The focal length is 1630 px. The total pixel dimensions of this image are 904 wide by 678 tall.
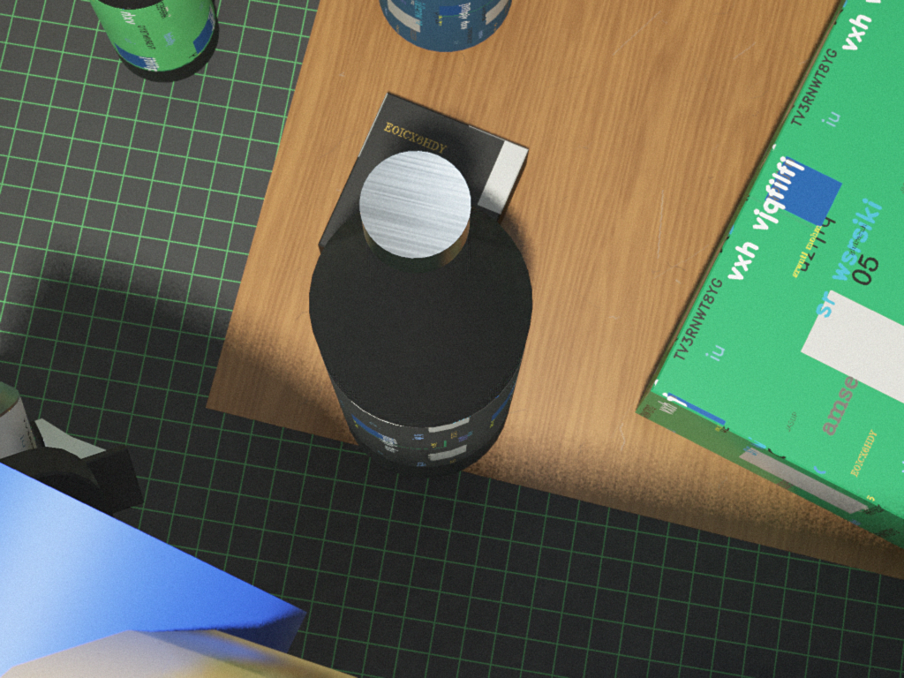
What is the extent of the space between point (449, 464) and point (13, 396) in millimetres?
201

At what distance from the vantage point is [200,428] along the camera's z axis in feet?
2.397

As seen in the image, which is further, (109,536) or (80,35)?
(80,35)

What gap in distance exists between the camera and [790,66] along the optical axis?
0.766 m

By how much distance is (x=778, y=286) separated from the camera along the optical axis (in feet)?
2.247

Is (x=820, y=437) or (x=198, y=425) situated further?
(x=198, y=425)

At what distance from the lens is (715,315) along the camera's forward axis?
0.682 meters

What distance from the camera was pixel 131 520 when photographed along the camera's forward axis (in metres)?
0.722

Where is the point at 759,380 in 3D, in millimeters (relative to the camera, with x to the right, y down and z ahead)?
(128, 17, 677)

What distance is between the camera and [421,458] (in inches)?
25.99

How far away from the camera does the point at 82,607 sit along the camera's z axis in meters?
0.288

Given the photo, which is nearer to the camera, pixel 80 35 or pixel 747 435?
pixel 747 435

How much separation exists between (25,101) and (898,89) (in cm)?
39.7

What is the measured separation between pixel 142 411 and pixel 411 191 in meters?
0.327

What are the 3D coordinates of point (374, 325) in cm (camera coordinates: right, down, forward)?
(-2.4, -0.4, 51.1)

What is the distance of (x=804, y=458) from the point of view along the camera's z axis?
2.199ft

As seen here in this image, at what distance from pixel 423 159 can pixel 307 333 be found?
30.7cm
